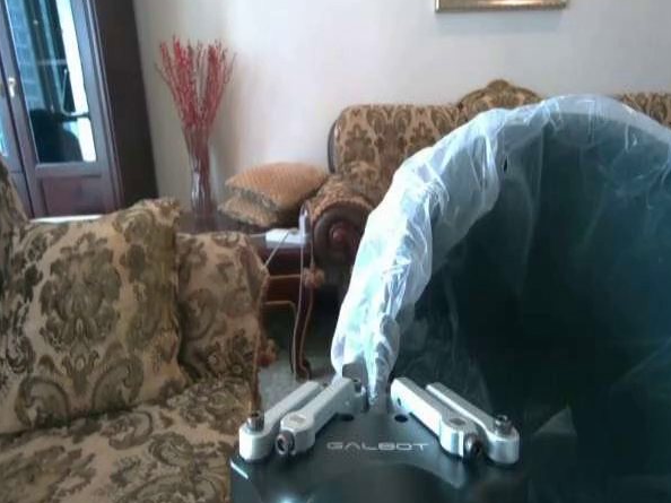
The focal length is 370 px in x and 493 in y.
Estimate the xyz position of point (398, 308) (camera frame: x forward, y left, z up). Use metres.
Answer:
(0.172, -0.030, -0.020)

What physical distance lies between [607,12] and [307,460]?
2.891 metres

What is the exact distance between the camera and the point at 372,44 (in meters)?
2.207

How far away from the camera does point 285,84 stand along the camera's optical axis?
2.243 m

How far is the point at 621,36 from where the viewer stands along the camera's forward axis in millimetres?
2200

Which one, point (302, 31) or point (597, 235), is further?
point (302, 31)

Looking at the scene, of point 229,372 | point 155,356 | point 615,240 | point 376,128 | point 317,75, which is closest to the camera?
point 615,240

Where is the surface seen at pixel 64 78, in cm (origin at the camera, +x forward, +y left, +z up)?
(188.4, 136.5, 65.5)

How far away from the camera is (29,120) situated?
6.198 ft

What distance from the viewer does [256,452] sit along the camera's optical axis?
0.436 ft

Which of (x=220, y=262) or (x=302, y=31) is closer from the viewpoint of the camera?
(x=220, y=262)

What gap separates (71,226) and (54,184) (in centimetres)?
131.0

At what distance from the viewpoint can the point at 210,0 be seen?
85.06 inches

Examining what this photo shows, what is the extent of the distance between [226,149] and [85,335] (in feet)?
5.232

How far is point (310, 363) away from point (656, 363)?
4.929 ft

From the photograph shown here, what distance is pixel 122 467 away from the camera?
2.250 ft

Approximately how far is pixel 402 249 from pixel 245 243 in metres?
0.931

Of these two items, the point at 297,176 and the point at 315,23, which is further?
the point at 315,23

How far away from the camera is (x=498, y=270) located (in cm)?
25.4

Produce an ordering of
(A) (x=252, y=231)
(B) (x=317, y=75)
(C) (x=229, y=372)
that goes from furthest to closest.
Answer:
(B) (x=317, y=75) > (A) (x=252, y=231) > (C) (x=229, y=372)

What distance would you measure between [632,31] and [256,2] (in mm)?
2303

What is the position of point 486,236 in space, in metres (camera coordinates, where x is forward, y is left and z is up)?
(0.244, -0.102, 0.007)

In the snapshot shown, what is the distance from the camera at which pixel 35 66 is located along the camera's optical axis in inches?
73.24
